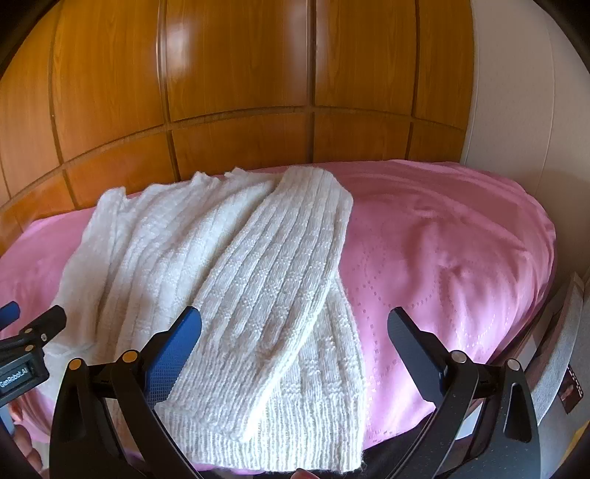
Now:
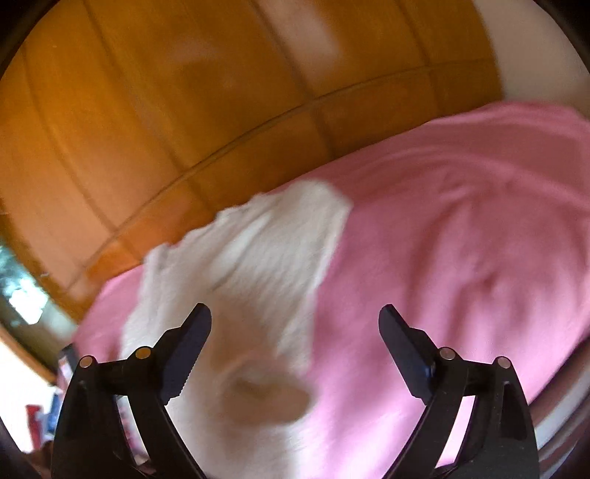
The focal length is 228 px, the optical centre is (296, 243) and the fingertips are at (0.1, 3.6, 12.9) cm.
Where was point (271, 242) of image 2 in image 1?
[282, 206]
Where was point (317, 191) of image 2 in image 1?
[329, 177]
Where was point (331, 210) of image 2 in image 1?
[343, 195]
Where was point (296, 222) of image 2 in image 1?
[311, 195]
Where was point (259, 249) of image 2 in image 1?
[267, 210]
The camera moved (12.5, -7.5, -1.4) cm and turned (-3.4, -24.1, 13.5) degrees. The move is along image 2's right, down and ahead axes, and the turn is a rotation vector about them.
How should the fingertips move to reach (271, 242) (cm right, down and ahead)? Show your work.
Match in image 1: (282, 206)
Lens distortion: small
Corrected for the turn = (282, 206) rotated by (3.4, 24.1, -13.5) degrees = (370, 182)
Shift in x = 370 - 271 = 99 px
Pixels from centre = 370 - 296 = 74 px
Depth = (focal length * move right - pixels from centre * move ahead) / shift = (228 * 12.5 - 74 * (-1.4)) / 99 = (2850 - (-103.6)) / 99 = 2953.6 / 99 = 29.8 cm
Right of the camera = (x - centre x) * depth / focal length = (271 - 296) * 29.8 / 228 = -3.3 cm
Down from the camera = (y - centre y) * depth / focal length = (242 - 243) * 29.8 / 228 = -0.1 cm
Offset = (right, down, depth) - fingertips = (-3.3, -0.1, 29.8) - (0.1, 3.6, 12.9) = (-3.4, -3.7, 16.9) cm
Is that point where the fingertips would close? no
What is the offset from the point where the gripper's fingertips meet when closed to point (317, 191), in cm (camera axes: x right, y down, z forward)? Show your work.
Match in image 1: (329, 177)
Lens distortion: small
Corrected for the turn = (329, 177) rotated by (3.4, 24.1, -13.5) degrees = (419, 131)
Shift in x = 419 - 317 = 102 px
Pixels from centre = 419 - 296 = 123 px
Depth = (focal length * move right - pixels from centre * move ahead) / shift = (228 * 12.5 - 123 * (-1.4)) / 102 = (2850 - (-172.2)) / 102 = 3022.2 / 102 = 29.6 cm
Right of the camera ≈ 2.8 cm
Down from the camera ≈ -6.9 cm
Offset = (right, down, depth) - fingertips = (2.8, -6.9, 29.6) - (0.1, 3.6, 12.9) = (2.7, -10.5, 16.7) cm
Is that point where the fingertips would close? no
